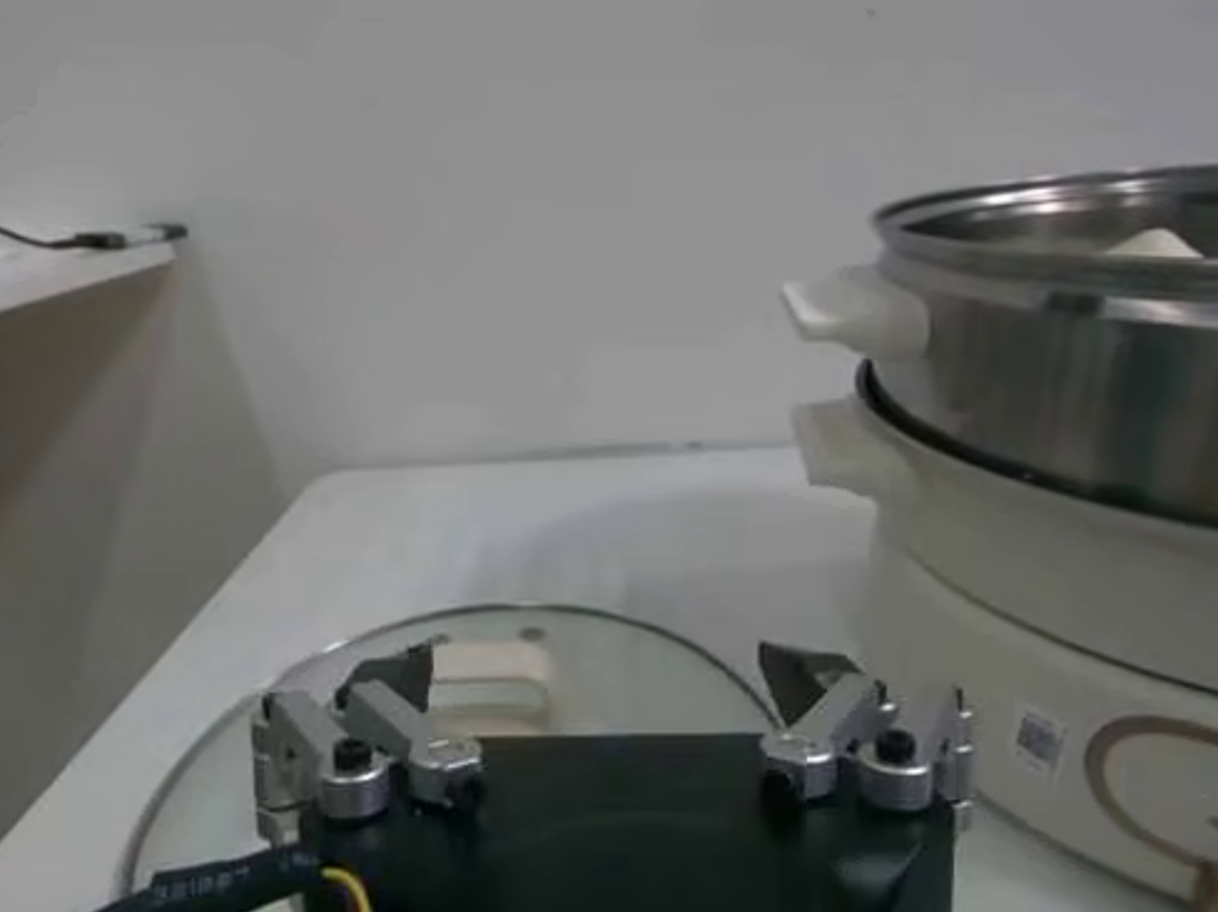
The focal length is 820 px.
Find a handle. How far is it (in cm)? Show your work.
Position in the image: (860, 312)
Edges: (788, 311), (925, 311)
Size in the image = 925 - 788 = 137 px
Physical size ≈ 5.0 cm
Depth = focal length * physical size / size in the image = 820 * 5.0 / 137 = 29.9 cm
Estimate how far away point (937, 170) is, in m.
0.603
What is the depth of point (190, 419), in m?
0.743
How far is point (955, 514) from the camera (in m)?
0.299
